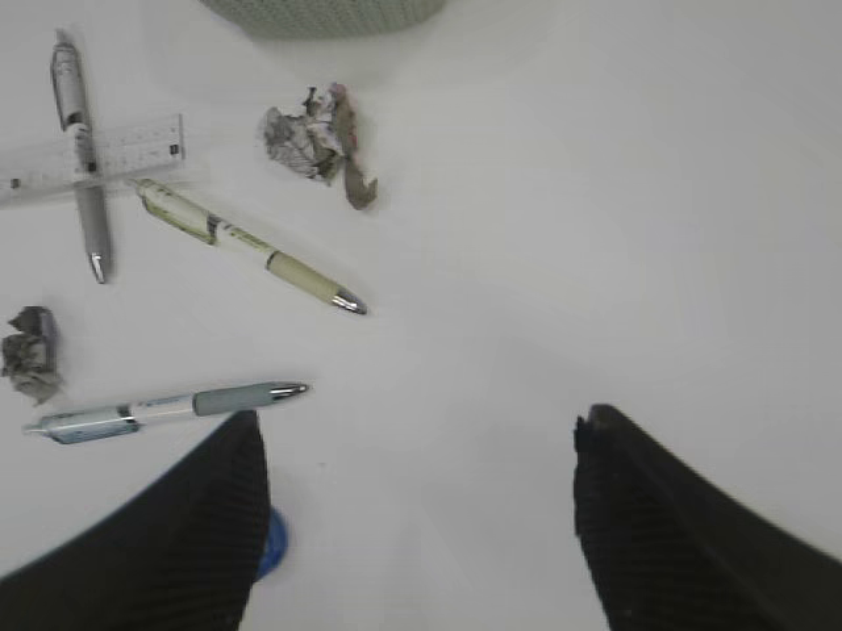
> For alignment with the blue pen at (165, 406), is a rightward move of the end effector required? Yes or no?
no
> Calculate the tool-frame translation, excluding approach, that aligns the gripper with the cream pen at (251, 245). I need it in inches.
left by 3.1 inches; down by 1.6 inches
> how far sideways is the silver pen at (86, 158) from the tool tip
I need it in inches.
left by 6.7 inches
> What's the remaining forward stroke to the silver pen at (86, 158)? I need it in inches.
9.7 inches
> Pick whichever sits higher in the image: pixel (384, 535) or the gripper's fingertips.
the gripper's fingertips
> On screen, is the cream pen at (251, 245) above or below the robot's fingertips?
above
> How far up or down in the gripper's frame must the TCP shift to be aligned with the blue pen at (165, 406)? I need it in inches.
down by 4.3 inches
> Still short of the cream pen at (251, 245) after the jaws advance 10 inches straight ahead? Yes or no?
no
